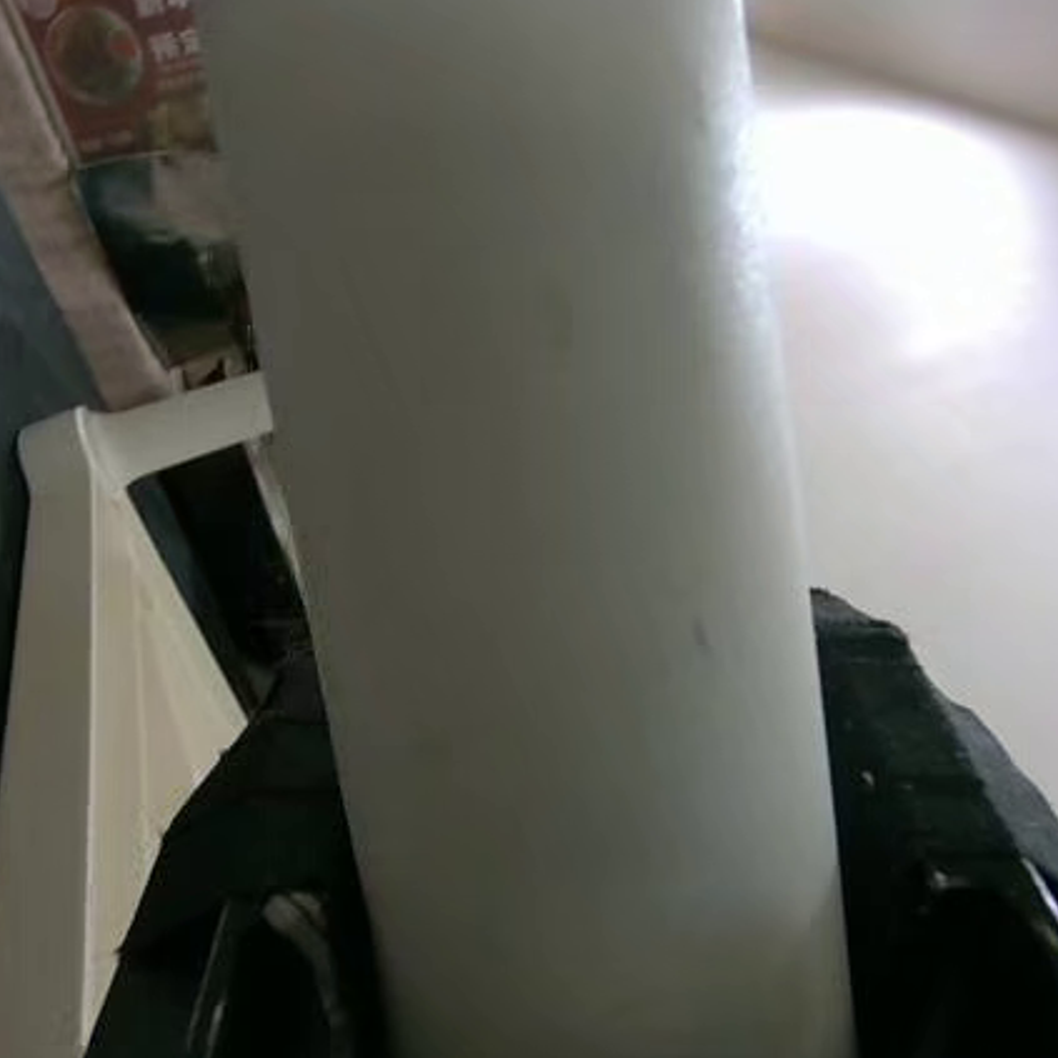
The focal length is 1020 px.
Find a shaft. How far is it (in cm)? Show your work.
Location: (541, 551)
Opposite edges: (298, 549), (795, 493)
Apparent size = sqrt((795 - 298)^2 + (549 - 493)^2) = 500 px
Real size ≈ 2.9 cm
Distance from the camera = focal length * real size / apparent size = 1020 * 2.9 / 500 = 5.9 cm
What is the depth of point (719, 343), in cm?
5.6
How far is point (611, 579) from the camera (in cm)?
5.5
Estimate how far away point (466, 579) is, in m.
0.055
